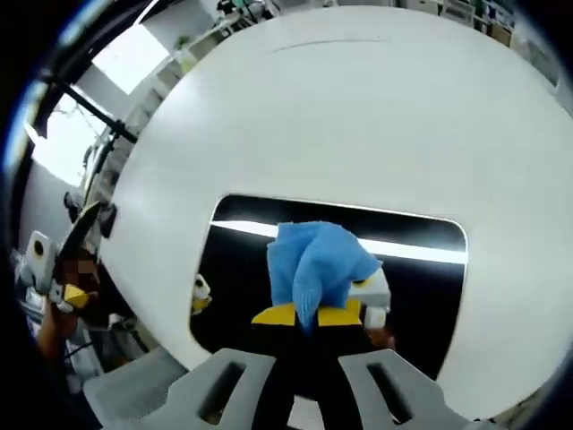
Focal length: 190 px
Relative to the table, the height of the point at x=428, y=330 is 0 inches.
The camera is 5 inches above the table.
